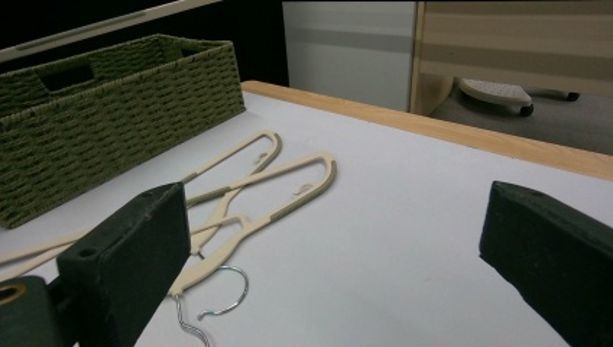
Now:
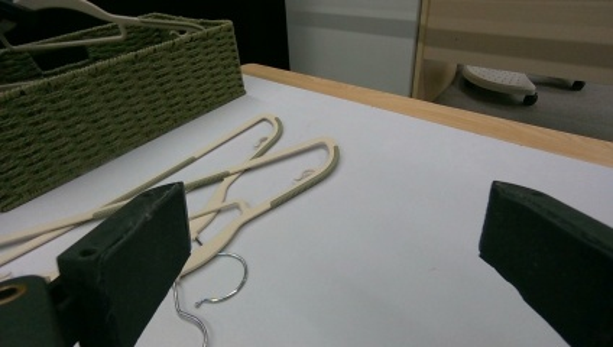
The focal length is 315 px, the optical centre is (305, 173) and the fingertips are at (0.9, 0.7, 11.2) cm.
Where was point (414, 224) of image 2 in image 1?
[410, 235]
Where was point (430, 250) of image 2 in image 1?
[427, 259]
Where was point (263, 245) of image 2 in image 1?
[264, 257]
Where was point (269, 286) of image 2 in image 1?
[269, 298]
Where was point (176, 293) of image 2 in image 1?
[179, 305]
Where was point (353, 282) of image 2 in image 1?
[351, 292]
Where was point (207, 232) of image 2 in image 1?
[209, 246]
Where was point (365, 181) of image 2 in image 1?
[362, 194]
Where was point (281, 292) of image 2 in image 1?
[281, 304]
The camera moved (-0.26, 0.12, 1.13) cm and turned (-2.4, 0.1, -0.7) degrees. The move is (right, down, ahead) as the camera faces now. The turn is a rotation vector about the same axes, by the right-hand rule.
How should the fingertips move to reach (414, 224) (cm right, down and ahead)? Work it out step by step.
Match in image 1: (410, 235)
Lens distortion: small
With the camera's turn undone = (410, 235) rotated by (2.4, -0.1, 0.7) degrees = (408, 223)
Shift in x = 408 - 414 = -6 px, too small to triangulate
Depth by eye: about 28.7 cm
Right of the camera = (x - centre x) * depth / focal length = (414 - 305) * 28.7 / 315 = 9.9 cm
Down from the camera = (y - centre y) * depth / focal length = (224 - 173) * 28.7 / 315 = 4.6 cm
From the fingertips = (right, down, depth) - fingertips = (9.9, 4.6, 28.7) - (0.9, 0.7, 11.2) = (9.0, 3.9, 17.5) cm
Between the fingers? no
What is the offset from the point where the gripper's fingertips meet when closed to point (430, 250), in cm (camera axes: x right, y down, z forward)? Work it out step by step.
Match in image 1: (427, 259)
Lens distortion: small
With the camera's turn undone = (427, 259) rotated by (2.4, -0.1, 0.7) degrees = (424, 246)
Shift in x = 424 - 430 = -6 px, too small to triangulate
Depth by eye: about 26.4 cm
Right of the camera = (x - centre x) * depth / focal length = (430 - 305) * 26.4 / 315 = 10.5 cm
Down from the camera = (y - centre y) * depth / focal length = (250 - 173) * 26.4 / 315 = 6.5 cm
From the fingertips = (right, down, depth) - fingertips = (10.5, 6.5, 26.4) - (0.9, 0.7, 11.2) = (9.6, 5.8, 15.2) cm
Between the fingers? no
